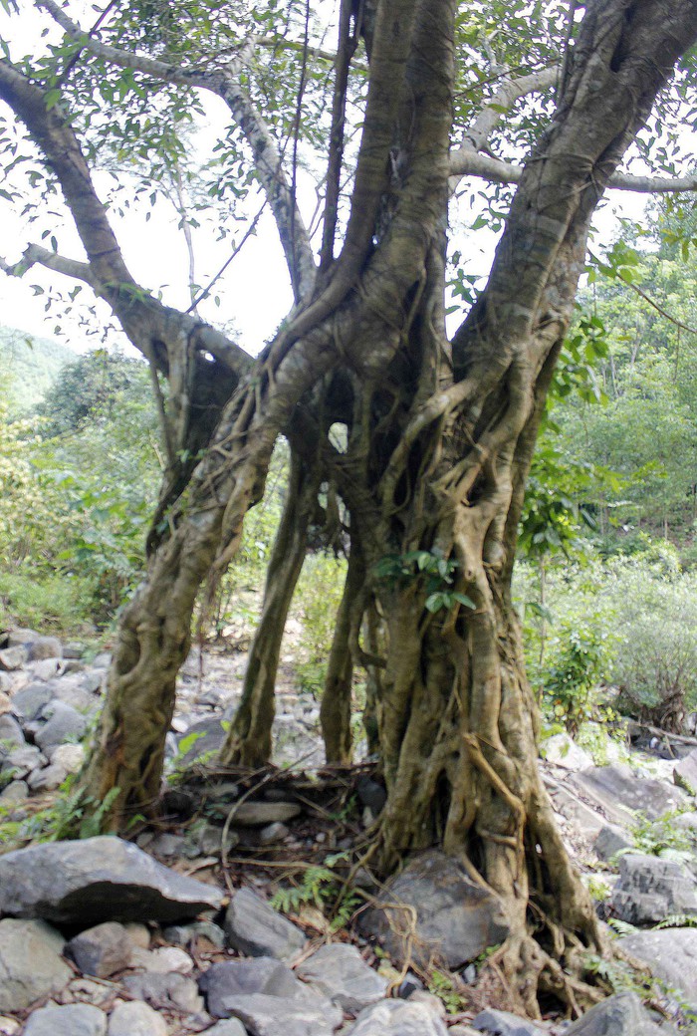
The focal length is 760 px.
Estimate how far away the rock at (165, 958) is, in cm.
275.0
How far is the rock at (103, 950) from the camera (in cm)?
260.7
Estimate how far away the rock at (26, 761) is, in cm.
512.9
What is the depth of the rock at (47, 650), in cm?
800.8
